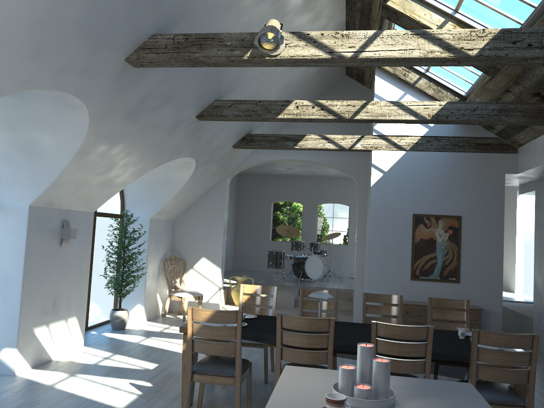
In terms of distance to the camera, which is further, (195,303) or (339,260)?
(339,260)

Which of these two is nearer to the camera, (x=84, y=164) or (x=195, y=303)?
(x=84, y=164)

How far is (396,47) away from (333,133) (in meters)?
5.28

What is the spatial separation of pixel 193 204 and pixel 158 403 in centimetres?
532

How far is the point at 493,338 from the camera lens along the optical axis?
3.49 m

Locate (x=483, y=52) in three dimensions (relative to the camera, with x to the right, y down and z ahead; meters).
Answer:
(1.65, -1.18, 3.67)

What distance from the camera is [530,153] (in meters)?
6.78

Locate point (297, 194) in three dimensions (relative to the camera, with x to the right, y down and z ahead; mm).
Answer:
(781, -298, 14281)

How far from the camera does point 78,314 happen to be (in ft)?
20.1

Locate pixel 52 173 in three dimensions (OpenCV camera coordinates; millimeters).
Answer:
(-2345, -320, 5030)

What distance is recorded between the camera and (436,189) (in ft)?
24.5

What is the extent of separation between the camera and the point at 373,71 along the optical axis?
8.07m

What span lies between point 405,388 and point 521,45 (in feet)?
9.09

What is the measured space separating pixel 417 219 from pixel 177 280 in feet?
15.1

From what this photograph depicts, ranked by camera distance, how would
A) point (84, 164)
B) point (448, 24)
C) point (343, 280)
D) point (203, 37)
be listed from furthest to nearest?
1. point (343, 280)
2. point (448, 24)
3. point (84, 164)
4. point (203, 37)

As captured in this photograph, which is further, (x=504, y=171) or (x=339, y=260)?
(x=339, y=260)

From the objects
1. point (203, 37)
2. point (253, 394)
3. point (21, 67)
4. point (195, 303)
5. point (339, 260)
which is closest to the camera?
point (21, 67)

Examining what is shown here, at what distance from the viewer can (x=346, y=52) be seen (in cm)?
385

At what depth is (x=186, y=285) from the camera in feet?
30.5

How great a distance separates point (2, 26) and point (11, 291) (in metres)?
3.10

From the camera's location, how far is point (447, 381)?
102 inches

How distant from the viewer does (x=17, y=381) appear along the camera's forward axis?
15.8ft

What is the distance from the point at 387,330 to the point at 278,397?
1.65 metres
